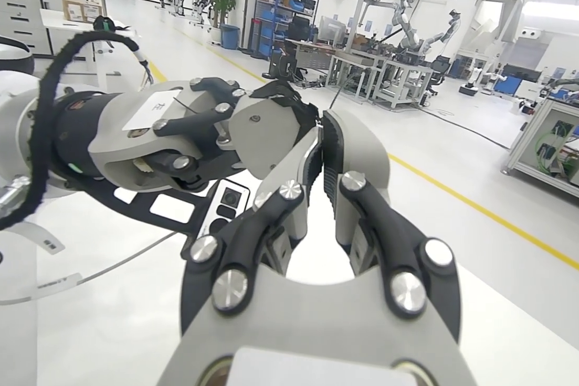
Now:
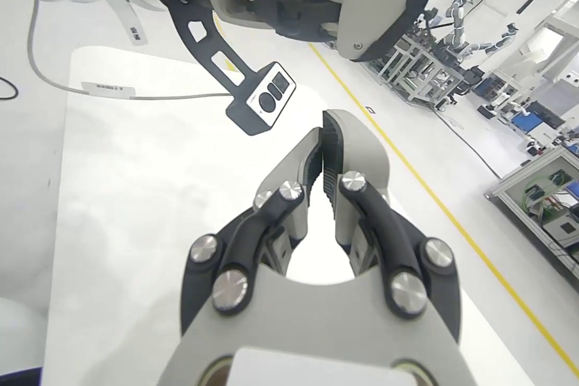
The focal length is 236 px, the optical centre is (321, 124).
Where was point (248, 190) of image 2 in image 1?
hidden
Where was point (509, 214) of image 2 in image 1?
[533, 181]
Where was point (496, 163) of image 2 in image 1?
[498, 134]
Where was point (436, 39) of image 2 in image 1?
[394, 45]
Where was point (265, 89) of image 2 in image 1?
[215, 214]
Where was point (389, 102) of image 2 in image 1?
[374, 116]
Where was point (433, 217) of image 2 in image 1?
[462, 214]
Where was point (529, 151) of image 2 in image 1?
[523, 111]
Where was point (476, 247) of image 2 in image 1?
[517, 229]
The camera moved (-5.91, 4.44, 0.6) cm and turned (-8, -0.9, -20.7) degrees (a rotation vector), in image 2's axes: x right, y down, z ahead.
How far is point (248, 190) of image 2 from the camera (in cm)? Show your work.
In image 1: hidden, so can't triangulate
Estimated depth ≈ 39.6 cm
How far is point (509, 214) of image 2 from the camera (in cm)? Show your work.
In image 1: (533, 181)
Lens distortion: small
Corrected for the turn = (533, 181) rotated by (8, 0.9, 20.7) degrees = (503, 217)
Disparity in x = 503 − 509 = -6 px, too small to triangulate
Estimated depth ≈ 273.8 cm
